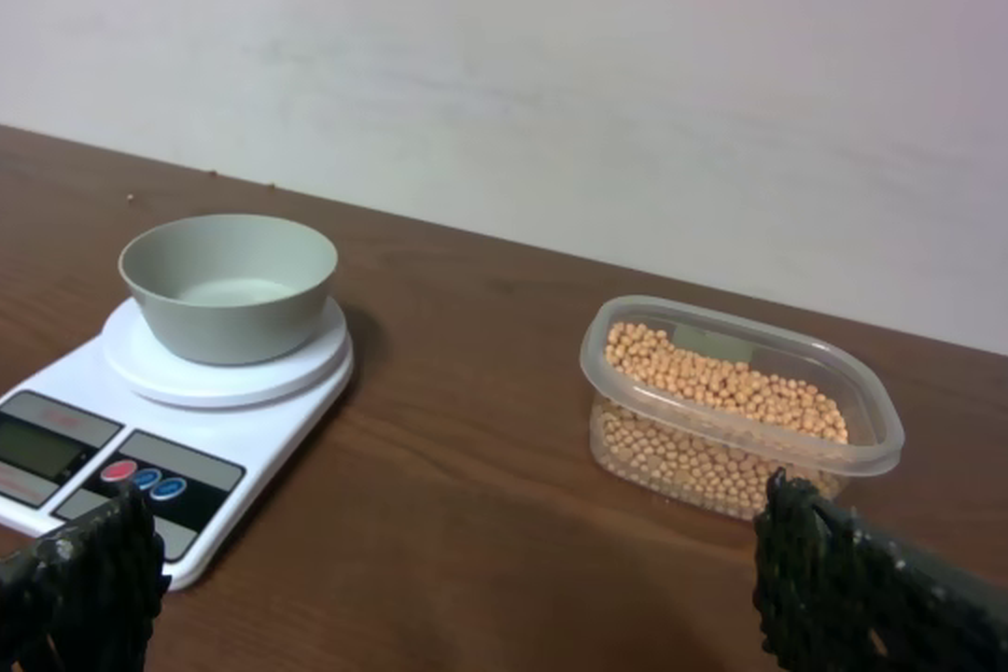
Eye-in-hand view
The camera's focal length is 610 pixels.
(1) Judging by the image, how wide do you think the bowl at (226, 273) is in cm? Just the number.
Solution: 9.9
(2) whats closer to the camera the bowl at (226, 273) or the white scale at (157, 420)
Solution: white scale
